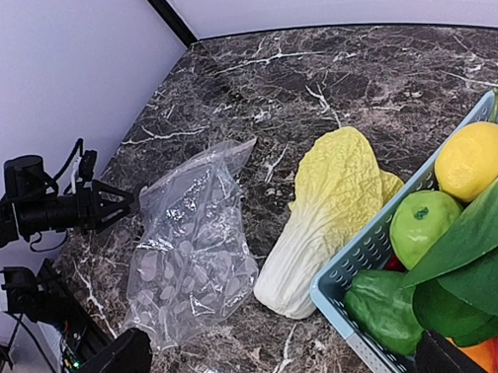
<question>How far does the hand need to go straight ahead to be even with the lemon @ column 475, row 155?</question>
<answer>approx. 18.4cm</answer>
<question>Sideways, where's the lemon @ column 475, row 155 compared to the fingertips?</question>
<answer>right 16.8cm</answer>
